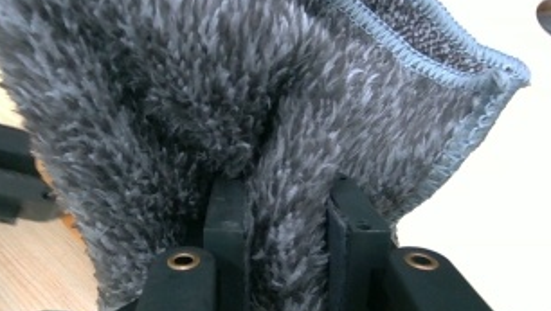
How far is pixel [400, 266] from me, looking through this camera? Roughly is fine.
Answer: Approximately 68 mm
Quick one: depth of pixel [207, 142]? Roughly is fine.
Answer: Approximately 86 mm
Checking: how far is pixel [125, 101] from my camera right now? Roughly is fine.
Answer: Approximately 78 mm
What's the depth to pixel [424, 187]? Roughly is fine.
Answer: Approximately 115 mm
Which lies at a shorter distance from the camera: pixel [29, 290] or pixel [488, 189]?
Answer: Pixel [29, 290]
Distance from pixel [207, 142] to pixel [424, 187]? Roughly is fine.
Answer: Approximately 65 mm
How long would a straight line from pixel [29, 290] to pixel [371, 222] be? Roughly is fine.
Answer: Approximately 195 mm
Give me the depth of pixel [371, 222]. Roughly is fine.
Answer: Approximately 78 mm
